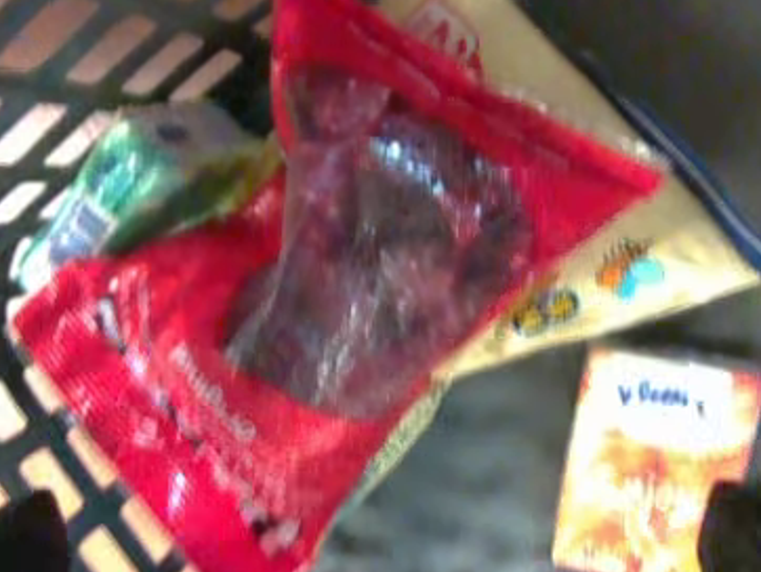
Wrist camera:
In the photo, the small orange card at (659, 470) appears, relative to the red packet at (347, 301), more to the right.
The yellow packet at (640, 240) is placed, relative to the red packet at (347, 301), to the right in this shot.
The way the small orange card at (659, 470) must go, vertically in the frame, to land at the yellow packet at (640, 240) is up.
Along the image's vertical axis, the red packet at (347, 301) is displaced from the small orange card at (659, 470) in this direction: up.
